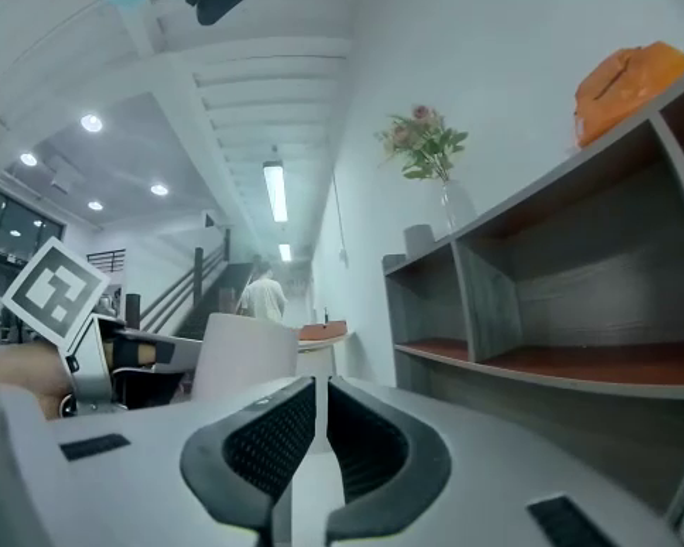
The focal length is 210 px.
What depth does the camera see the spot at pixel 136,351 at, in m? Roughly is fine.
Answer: 0.1m
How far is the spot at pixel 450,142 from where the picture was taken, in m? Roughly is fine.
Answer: 0.4m
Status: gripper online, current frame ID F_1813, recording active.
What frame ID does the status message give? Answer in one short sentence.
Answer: The frame ID is F_1813.
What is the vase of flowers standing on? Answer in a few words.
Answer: On top of the shelf unit
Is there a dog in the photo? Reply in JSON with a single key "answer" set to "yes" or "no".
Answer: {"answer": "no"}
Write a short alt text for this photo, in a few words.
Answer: Gripper's view of a bright white room
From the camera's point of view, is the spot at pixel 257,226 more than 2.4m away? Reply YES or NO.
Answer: YES
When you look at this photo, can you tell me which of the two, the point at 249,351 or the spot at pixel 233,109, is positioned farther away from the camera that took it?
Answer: the spot at pixel 233,109
